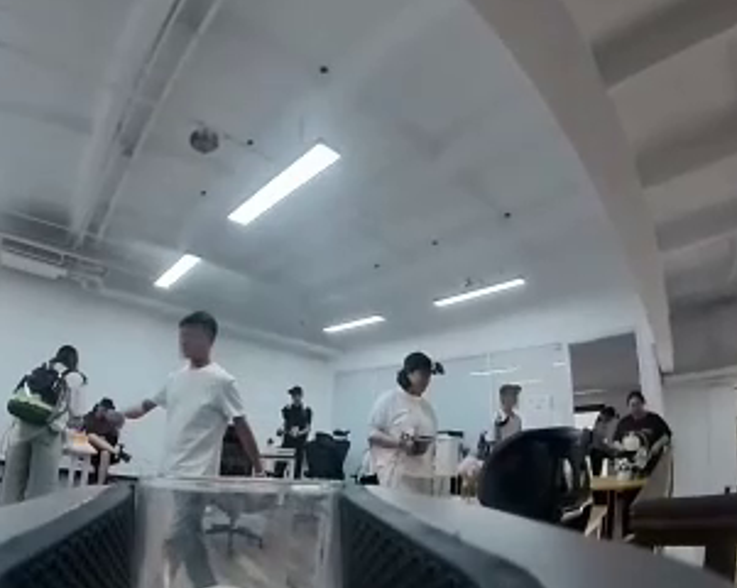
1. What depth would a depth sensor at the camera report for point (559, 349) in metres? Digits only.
4.99
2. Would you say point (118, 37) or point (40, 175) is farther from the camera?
point (40, 175)
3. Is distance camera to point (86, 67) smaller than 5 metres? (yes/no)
Yes.
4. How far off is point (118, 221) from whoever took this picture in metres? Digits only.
4.12
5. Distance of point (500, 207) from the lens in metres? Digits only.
4.48
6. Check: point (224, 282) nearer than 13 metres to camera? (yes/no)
Yes.
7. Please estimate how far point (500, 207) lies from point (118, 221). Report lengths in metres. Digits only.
4.82
